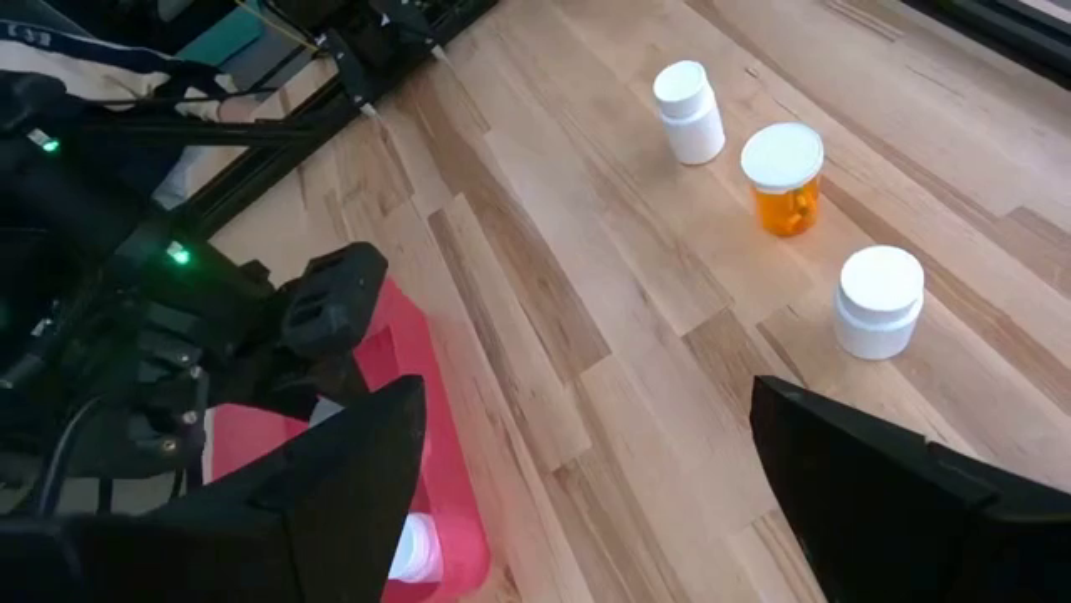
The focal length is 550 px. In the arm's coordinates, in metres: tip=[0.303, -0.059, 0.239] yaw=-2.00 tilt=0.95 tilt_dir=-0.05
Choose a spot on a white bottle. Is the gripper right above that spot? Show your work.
White bottle: at (686, 99)
Where the gripper would land: (771, 523)
Offset right in the image ≈ 0.006 m (measured in the arm's xy plane; from this camera angle, the point appears left of the landing spot)
Offset up in the image ≈ 0.256 m
Image right, in the arm's axes = (cos(yaw), sin(yaw)) = (cos(-2.00), sin(-2.00)) = (-0.416, -0.909)
Image up, in the arm's axes = (-sin(yaw), cos(yaw)) = (0.909, -0.416)
Move = offset right · image right + offset up · image up = 0.006 · (-0.416, -0.909) + 0.256 · (0.909, -0.416) = (0.230, -0.112) m
New position = tip + move = (0.303, -0.059) + (0.230, -0.112) = (0.533, -0.171) m
Length of the move = √(0.230² + (-0.112)²) = 0.256 m
Lined up (within 0.02 m)? 0.256 ≥ 0.02, so no
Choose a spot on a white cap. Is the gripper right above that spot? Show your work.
White cap: at (782, 156)
Where the gripper would land: (771, 523)
Offset right in the image ≈ 0.052 m
Offset up in the image ≈ 0.190 m
Image right, in the arm's axes = (cos(yaw), sin(yaw)) = (cos(-2.00), sin(-2.00)) = (-0.416, -0.909)
Image up, in the arm's axes = (-sin(yaw), cos(yaw)) = (0.909, -0.416)
Move = offset right · image right + offset up · image up = 0.052 · (-0.416, -0.909) + 0.190 · (0.909, -0.416) = (0.151, -0.126) m
New position = tip + move = (0.303, -0.059) + (0.151, -0.126) = (0.454, -0.185) m
Length of the move = √(0.151² + (-0.126)²) = 0.197 m
Lined up (within 0.02 m)? 0.197 ≥ 0.02, so no
